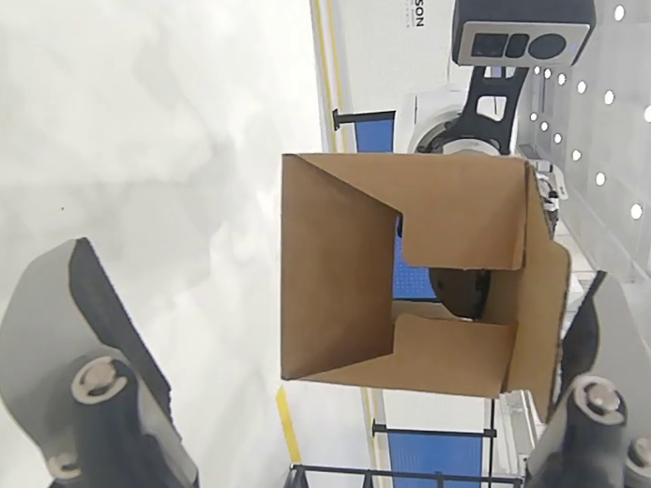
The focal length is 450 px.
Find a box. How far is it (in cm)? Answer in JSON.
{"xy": [469, 210], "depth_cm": 14.7}
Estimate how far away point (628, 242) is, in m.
6.20
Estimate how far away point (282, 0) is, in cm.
53.0
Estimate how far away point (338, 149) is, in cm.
323.4
